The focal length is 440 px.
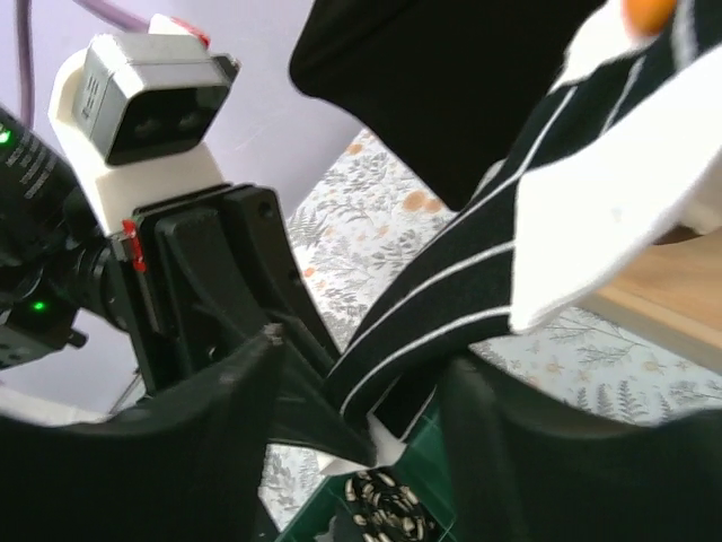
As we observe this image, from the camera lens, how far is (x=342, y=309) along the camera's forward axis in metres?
0.66

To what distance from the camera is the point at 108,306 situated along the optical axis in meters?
0.21

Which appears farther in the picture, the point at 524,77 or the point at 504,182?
the point at 524,77

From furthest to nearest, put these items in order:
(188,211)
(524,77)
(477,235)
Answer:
(524,77) > (188,211) > (477,235)

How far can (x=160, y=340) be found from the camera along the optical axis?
0.18 m

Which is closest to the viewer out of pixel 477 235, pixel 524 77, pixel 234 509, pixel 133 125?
pixel 234 509

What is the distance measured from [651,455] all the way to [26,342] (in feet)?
0.95

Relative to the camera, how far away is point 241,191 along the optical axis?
0.19 meters

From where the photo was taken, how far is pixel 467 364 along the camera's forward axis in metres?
0.11

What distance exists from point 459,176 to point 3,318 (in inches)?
12.84

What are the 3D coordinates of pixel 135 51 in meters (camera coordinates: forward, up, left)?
(0.138, 0.071, 0.071)

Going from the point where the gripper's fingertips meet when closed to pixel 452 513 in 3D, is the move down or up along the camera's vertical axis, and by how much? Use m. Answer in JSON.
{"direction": "down", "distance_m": 0.192}

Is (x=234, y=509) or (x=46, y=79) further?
(x=46, y=79)

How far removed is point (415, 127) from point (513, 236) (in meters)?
0.25

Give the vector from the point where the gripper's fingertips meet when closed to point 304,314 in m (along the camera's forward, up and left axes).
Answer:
(0.041, 0.003, 0.023)

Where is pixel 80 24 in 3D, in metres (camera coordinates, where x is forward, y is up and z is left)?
(0.598, 0.343, 0.383)

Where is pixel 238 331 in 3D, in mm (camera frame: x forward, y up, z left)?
(168, -21, 47)

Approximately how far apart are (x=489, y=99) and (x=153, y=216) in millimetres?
269

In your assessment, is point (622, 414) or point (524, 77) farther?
point (622, 414)

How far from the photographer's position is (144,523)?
0.200 feet

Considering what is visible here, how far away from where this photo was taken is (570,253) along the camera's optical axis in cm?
9.0

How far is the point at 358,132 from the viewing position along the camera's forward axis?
933 millimetres

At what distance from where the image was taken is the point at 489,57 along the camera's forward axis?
1.016 feet

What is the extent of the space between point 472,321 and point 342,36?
0.762 feet

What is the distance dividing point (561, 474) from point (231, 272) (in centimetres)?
14.4

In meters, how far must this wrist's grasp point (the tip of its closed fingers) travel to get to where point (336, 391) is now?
0.03

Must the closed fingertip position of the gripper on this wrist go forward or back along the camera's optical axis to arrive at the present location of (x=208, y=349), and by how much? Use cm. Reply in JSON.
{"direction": "forward", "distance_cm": 3.6}
